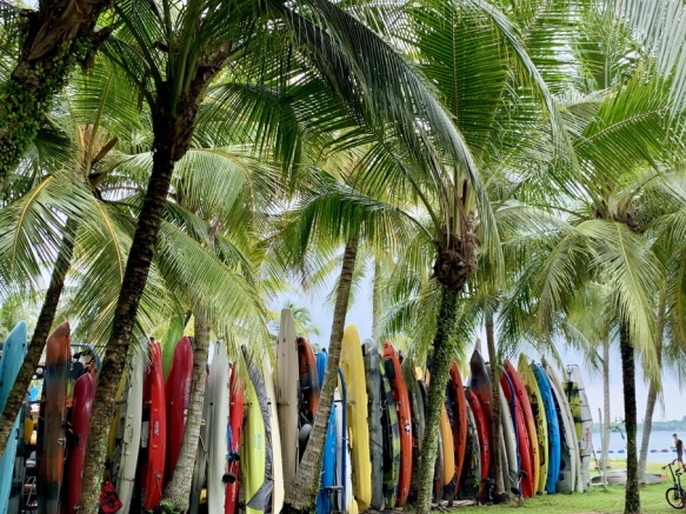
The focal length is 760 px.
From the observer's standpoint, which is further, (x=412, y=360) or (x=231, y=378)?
(x=412, y=360)

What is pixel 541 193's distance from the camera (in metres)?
7.57

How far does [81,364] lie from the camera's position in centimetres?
1074

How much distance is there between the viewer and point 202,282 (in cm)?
761

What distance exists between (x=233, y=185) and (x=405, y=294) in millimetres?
5311

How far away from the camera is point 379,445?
41.8 feet

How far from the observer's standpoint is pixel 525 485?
1469cm

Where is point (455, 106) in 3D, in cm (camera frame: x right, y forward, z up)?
(88, 587, 118)

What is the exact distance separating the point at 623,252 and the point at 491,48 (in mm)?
4058

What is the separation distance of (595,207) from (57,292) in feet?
21.9

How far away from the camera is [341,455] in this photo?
12122 mm

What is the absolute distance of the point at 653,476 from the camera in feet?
60.5

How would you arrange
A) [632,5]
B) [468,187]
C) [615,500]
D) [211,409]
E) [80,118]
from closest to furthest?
1. [632,5]
2. [468,187]
3. [80,118]
4. [211,409]
5. [615,500]

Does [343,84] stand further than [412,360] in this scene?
No

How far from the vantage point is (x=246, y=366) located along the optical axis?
1135 centimetres

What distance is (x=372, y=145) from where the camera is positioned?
21.8ft

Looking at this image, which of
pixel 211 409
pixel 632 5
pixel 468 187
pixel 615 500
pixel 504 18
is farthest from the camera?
pixel 615 500

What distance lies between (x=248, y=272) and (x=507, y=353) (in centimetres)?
543

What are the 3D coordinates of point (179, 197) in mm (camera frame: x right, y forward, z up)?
(-2164, 10349, 799)

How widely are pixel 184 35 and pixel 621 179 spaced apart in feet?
16.1

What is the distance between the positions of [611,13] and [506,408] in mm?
11825

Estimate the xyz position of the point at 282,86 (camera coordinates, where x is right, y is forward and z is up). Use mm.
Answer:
(-398, 5171, 1150)
